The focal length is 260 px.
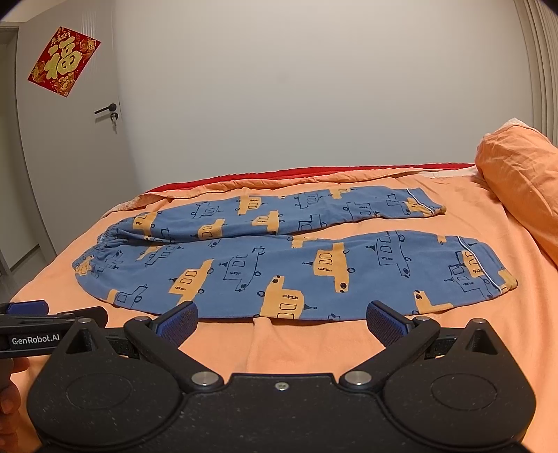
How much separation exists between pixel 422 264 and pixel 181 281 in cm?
30.5

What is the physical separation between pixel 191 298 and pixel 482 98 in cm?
204.2

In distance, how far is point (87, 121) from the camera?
1259mm

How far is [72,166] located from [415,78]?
2.341 m

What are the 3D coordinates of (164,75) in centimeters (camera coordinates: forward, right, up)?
(127.8, -76.1, 106.7)

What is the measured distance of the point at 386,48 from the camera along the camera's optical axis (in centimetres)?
114.2

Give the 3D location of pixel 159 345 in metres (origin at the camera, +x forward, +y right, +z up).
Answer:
(0.070, -0.039, -0.032)

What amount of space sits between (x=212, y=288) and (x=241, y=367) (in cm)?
11.9

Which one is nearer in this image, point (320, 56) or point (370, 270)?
point (370, 270)

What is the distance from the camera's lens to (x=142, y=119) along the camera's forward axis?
55.77 inches

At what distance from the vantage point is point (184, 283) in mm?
311

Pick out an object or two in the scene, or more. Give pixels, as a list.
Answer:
- orange pillow (519, 184)

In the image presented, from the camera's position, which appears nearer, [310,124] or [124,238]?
[124,238]

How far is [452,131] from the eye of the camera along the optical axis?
1.349 m

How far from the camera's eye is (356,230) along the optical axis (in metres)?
0.382

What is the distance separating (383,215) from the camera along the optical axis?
40.3 centimetres

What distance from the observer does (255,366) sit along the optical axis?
19.4 cm
